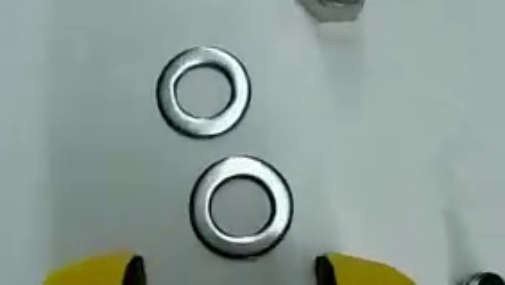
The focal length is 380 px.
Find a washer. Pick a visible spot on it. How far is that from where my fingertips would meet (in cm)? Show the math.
Where the fingertips would meet: pixel (244, 247), depth ≈ 12.8 cm
Washer: pixel (231, 167), depth ≈ 13.4 cm
Forward = object depth - fingertip depth = 13.4 - 12.8 = 0.6 cm
Right of the fingertips ≈ -0.4 cm
Down from the fingertips ≈ -2.9 cm
Total distance = √(forward² + right² + down²) = √(0.6² + (-0.4)² + (-2.9)²) = 3.0 cm
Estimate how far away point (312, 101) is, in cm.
14.2
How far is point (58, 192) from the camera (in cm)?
13.4
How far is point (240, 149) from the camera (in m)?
0.137
